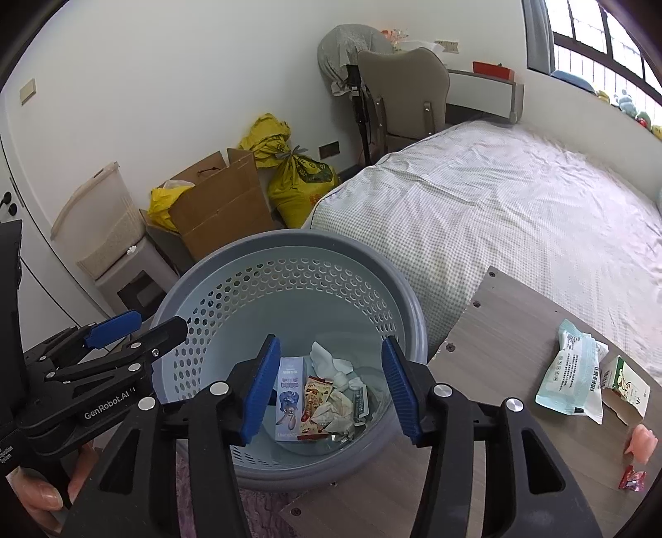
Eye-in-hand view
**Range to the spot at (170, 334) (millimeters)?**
About 136 millimeters

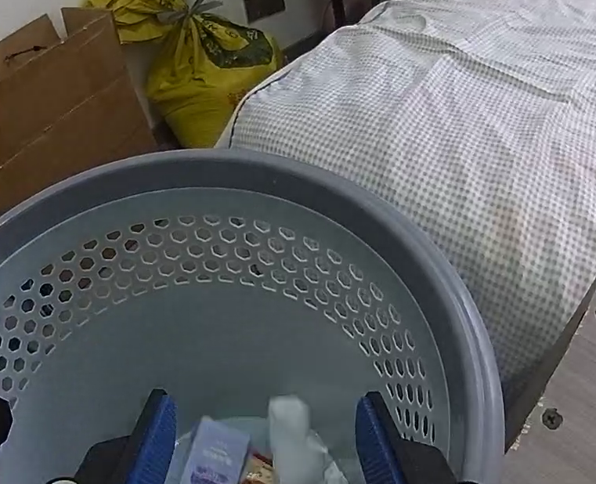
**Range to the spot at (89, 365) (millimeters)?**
About 288 millimeters

